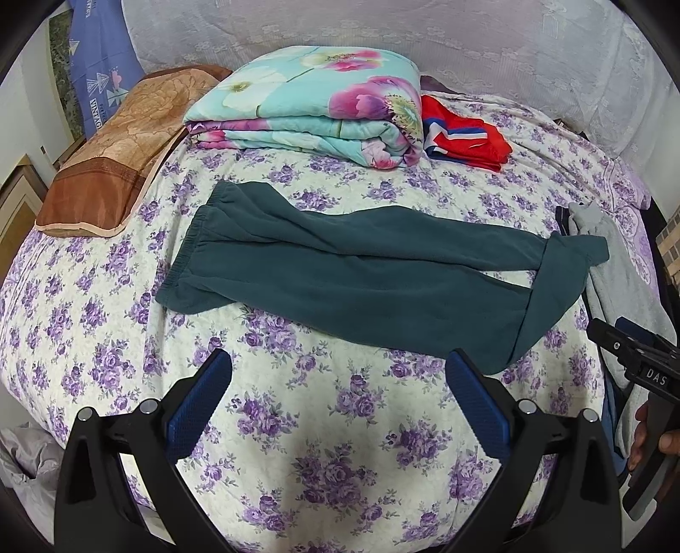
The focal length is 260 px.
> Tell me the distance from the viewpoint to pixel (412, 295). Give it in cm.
Around 28.9 centimeters.
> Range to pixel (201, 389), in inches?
About 3.2 inches.
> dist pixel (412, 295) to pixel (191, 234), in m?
Roughly 0.288 meters in a straight line.
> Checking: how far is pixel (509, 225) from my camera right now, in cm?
Close to 39.2 centimeters.
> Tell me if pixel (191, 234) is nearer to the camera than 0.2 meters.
No.
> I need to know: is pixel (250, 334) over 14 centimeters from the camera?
Yes.
